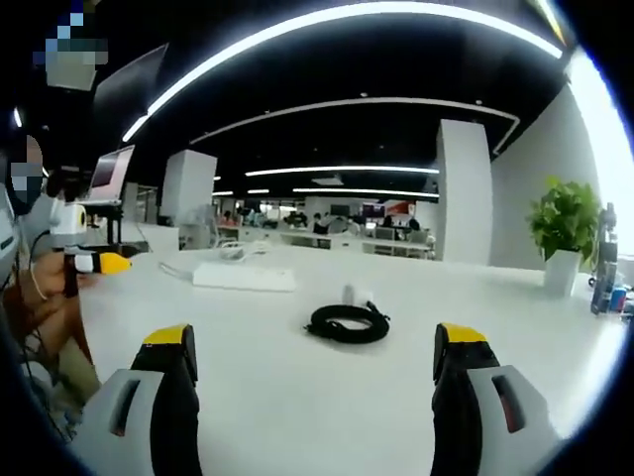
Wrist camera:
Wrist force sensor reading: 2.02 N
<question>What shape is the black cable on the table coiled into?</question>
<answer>A ring, roughly oval</answer>
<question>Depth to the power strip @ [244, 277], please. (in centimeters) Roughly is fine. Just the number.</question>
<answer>39</answer>
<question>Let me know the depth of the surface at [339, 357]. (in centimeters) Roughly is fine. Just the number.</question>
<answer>19</answer>
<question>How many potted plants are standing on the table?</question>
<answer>One</answer>
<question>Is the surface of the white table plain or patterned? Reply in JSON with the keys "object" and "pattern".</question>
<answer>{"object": "white table", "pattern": "plain"}</answer>
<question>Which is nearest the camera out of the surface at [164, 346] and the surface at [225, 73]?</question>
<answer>surface at [164, 346]</answer>
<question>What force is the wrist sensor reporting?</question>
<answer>The wrist force sensor reports 2.02 N.</answer>
